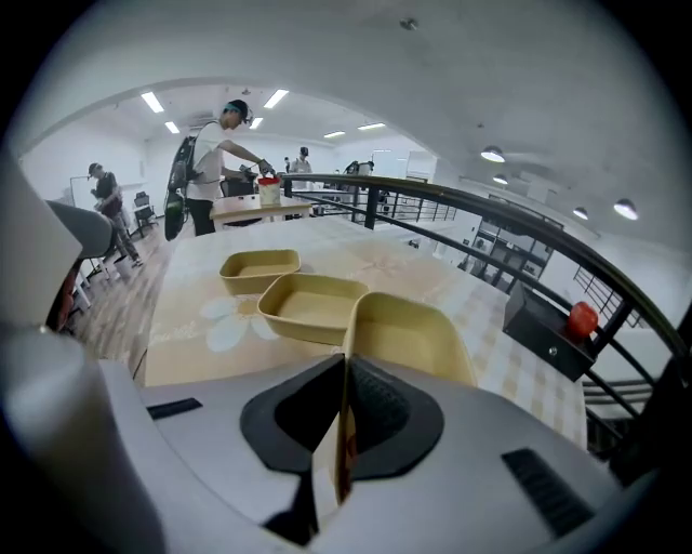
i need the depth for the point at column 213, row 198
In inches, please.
Approx. 41 in.
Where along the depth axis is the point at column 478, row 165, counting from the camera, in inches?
Approx. 161 in.
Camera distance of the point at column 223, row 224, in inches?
Approx. 37 in.
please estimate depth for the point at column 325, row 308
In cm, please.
Approx. 28 cm.
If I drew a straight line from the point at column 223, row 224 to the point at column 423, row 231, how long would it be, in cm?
Approx. 129 cm.
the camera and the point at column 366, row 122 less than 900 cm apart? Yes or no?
Yes.
